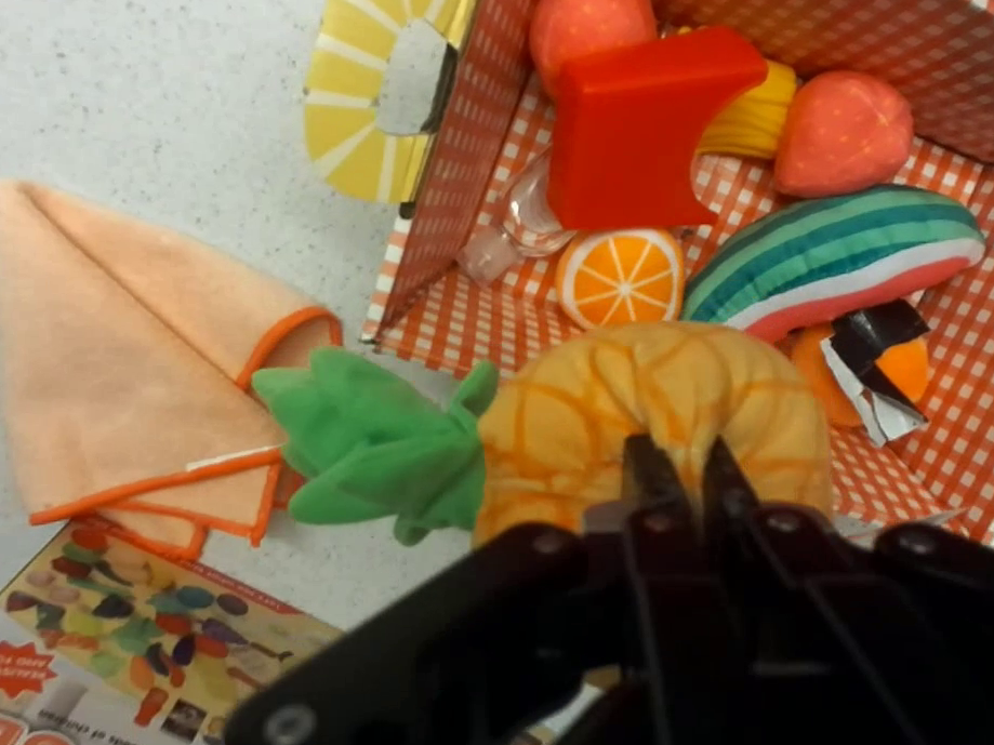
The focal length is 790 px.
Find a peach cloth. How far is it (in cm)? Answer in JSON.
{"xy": [120, 356], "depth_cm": 34.1}
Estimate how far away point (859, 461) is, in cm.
34.3
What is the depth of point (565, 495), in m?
0.166
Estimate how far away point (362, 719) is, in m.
0.087
